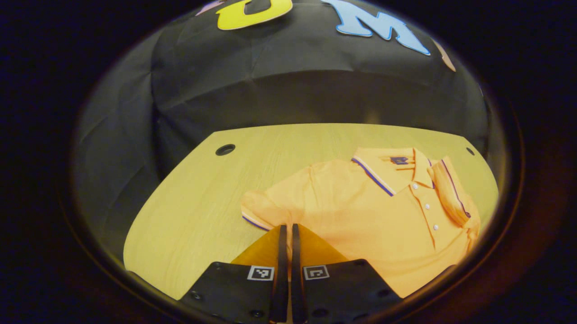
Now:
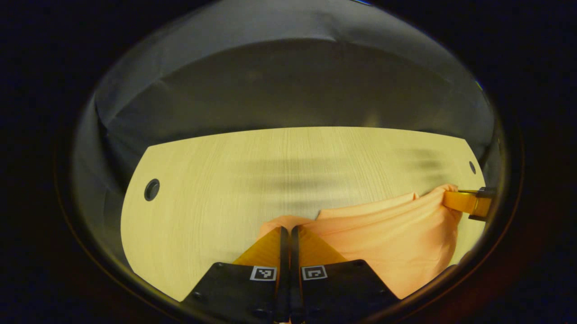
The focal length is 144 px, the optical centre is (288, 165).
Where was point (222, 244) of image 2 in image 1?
[290, 168]
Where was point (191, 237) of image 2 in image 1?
[260, 168]
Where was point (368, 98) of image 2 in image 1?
[374, 103]
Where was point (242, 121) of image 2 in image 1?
[298, 115]
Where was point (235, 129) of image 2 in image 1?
[291, 121]
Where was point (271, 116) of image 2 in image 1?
[317, 113]
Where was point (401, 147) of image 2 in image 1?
[403, 133]
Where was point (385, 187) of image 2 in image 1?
[393, 147]
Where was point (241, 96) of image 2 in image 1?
[300, 99]
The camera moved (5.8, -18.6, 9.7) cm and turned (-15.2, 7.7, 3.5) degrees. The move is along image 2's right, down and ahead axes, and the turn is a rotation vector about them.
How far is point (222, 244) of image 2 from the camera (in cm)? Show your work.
Match in image 1: (290, 168)
Lens distortion: too large to triangulate
Depth ≈ 15.6 cm
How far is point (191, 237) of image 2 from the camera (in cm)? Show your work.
Match in image 1: (260, 168)
Lens distortion: too large to triangulate
Depth ≈ 15.8 cm
